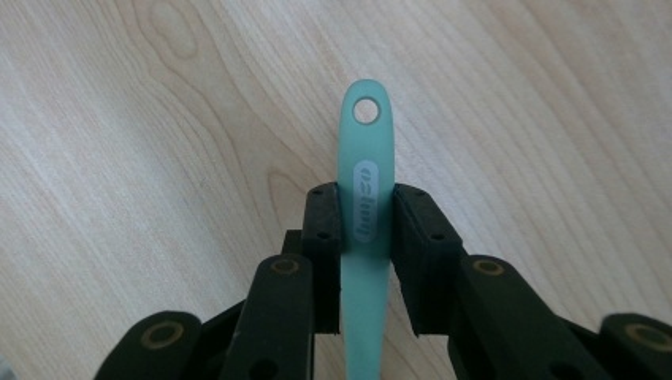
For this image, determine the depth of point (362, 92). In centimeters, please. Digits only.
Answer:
9.4
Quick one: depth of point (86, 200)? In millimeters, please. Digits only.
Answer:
135
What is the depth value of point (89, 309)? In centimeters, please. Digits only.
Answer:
13.8
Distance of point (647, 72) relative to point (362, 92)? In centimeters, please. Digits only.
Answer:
12.0
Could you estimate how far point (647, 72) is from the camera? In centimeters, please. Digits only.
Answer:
13.2
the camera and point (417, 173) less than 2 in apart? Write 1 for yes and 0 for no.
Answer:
0
